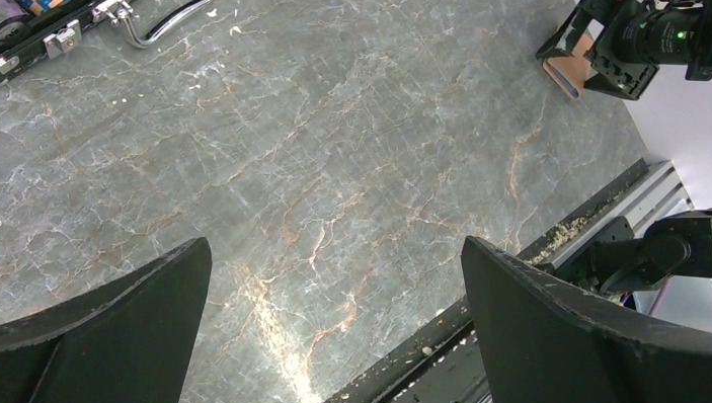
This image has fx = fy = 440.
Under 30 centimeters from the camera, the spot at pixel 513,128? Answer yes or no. no
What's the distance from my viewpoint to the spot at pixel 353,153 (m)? ~0.432 meters
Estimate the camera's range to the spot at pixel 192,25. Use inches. ~14.9 inches
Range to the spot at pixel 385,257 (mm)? ~424 millimeters
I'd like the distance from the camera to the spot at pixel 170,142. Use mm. ~347 millimeters
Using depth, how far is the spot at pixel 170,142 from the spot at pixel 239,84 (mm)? ~84 millimeters
